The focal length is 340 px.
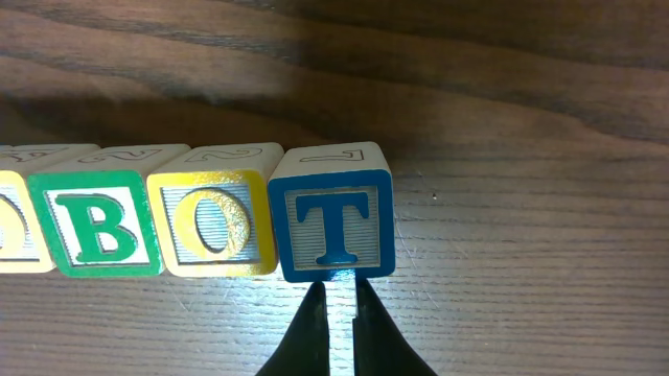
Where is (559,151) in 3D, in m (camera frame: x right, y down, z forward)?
(0.073, -0.011, 0.107)

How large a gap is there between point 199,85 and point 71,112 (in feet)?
0.143

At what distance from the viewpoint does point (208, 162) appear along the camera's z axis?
3.48 inches

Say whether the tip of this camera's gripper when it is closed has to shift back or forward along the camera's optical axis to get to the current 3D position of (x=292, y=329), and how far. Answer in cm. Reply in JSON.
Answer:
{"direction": "back", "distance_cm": 2.6}

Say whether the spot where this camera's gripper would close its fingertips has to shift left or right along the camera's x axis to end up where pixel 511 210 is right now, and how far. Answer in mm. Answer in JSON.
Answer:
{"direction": "right", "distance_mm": 61}

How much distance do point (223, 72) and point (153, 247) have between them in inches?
2.13

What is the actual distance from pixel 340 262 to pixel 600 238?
0.313 feet

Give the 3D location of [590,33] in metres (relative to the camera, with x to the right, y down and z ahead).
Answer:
(0.074, -0.044, 0.096)

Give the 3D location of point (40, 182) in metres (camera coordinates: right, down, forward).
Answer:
(-0.072, -0.001, 0.083)

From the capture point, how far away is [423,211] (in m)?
0.115

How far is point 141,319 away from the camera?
0.134 m

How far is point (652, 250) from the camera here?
0.117m

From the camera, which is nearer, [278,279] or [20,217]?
[20,217]

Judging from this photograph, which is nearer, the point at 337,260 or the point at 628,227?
the point at 337,260

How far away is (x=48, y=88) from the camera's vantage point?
0.106m

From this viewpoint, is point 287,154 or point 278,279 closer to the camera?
point 287,154

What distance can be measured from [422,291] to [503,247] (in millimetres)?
33

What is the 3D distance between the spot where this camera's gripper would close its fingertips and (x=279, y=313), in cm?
4.4

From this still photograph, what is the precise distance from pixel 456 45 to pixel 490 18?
0.038 ft

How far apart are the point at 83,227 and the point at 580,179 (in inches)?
5.83

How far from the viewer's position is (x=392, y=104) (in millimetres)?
104

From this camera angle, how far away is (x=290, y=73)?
102mm

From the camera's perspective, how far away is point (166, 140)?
0.361 ft

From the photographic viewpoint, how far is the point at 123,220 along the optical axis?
0.282ft

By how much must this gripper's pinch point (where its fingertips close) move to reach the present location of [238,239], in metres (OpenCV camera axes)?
(-0.023, -0.021, -0.008)
